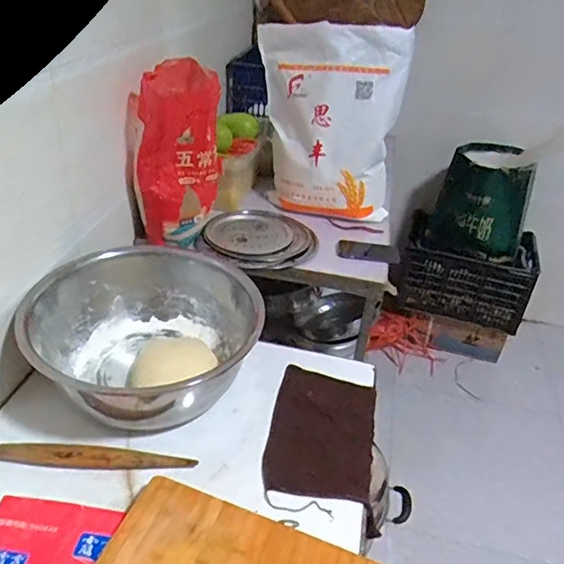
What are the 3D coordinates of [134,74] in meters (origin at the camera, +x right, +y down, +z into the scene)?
(-0.341, -0.480, 1.231)

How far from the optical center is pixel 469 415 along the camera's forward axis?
200.3 centimetres

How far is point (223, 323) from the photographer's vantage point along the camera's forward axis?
106.9 cm

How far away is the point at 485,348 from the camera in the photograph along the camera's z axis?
2215mm

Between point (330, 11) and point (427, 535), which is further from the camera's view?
point (330, 11)

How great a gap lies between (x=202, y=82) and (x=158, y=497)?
2.817 ft

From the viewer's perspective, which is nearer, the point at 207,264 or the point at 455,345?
the point at 207,264

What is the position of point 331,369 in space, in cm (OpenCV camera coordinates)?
(9.4, 16.8, 102.7)

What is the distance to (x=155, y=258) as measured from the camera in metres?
1.050

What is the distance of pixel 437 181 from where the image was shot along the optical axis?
7.146ft

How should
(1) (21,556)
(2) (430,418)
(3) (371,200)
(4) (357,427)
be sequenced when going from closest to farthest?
(1) (21,556) < (4) (357,427) < (3) (371,200) < (2) (430,418)

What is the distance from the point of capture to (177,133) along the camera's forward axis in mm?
1155

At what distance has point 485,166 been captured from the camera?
1.961 m

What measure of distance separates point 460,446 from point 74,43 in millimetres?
1720

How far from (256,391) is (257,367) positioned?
0.053 metres

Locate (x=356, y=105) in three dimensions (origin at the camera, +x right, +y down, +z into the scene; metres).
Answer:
(0.193, -0.454, 1.373)

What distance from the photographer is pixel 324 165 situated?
140.8 cm

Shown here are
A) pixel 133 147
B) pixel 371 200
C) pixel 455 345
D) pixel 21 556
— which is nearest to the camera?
pixel 21 556

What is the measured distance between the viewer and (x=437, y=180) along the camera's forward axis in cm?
217.3

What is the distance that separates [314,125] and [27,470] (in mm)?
1032

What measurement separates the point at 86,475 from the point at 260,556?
0.285 meters

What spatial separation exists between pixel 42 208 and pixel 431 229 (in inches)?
67.12

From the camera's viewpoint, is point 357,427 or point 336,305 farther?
point 336,305
